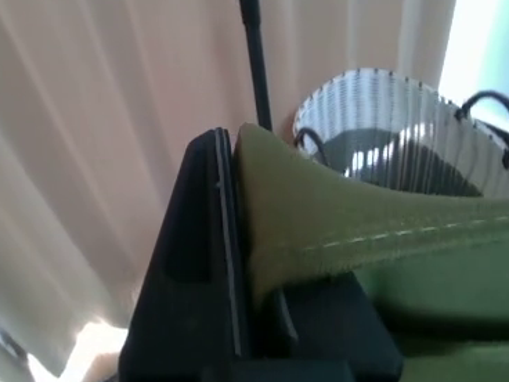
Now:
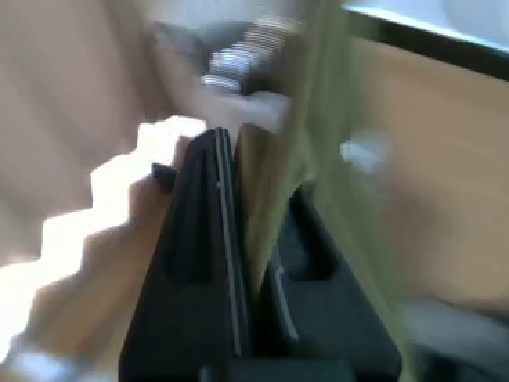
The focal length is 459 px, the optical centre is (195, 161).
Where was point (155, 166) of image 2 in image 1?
hidden
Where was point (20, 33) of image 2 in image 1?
[155, 108]
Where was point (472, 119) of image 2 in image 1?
out of view
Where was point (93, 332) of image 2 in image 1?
out of view
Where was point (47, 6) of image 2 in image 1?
[188, 86]
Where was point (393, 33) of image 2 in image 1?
out of view
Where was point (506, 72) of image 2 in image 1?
out of view
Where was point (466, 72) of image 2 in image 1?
out of view
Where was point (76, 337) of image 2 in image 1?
out of view
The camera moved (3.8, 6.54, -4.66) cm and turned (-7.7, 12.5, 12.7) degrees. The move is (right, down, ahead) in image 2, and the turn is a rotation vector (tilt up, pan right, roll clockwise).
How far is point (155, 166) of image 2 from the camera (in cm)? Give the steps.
Match in image 1: hidden, so can't triangulate
Depth ≈ 129.7 cm
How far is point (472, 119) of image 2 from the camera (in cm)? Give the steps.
Match in image 1: out of view, so can't triangulate
Depth ≈ 119.9 cm
